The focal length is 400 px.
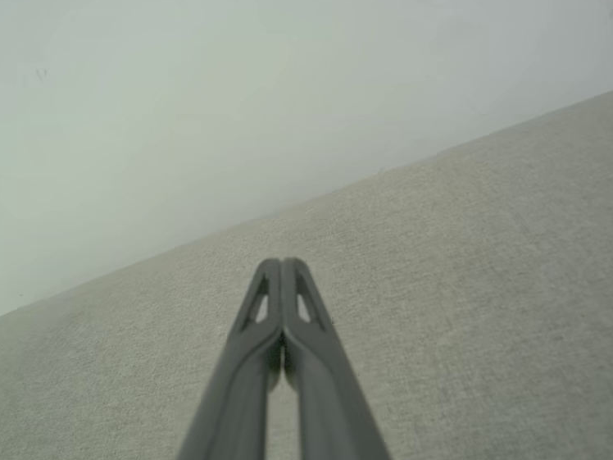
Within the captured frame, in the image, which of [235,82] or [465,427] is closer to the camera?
[465,427]

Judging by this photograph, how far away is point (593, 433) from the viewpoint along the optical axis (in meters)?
0.162

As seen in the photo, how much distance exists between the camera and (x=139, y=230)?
2.271 feet

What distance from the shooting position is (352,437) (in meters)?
0.056

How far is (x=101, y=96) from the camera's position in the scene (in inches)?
22.61

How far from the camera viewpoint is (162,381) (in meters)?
0.275

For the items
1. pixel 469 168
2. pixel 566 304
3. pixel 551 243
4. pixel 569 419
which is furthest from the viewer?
pixel 469 168

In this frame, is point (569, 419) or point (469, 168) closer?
point (569, 419)

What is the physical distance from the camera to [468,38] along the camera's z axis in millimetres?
536

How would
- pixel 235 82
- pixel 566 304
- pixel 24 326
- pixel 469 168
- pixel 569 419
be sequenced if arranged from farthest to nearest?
pixel 235 82, pixel 24 326, pixel 469 168, pixel 566 304, pixel 569 419

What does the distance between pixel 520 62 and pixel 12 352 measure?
720mm

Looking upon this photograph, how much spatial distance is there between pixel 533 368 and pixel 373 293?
10.2cm

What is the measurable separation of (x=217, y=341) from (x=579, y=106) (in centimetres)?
40.7

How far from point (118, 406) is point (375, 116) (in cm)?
48.7

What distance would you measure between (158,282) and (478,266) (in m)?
0.307

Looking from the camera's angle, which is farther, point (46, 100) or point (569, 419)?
point (46, 100)

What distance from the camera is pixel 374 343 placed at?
235 millimetres

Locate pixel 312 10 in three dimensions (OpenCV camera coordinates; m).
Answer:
(0.007, -0.279, 0.520)

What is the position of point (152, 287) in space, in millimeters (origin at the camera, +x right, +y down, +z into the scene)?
(-162, 60, 407)

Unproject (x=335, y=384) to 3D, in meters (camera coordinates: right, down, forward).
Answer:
(0.005, 0.025, 0.065)

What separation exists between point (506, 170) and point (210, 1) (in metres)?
0.416

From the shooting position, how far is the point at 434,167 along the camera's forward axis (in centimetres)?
39.7

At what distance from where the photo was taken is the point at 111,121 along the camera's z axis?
1.945 feet
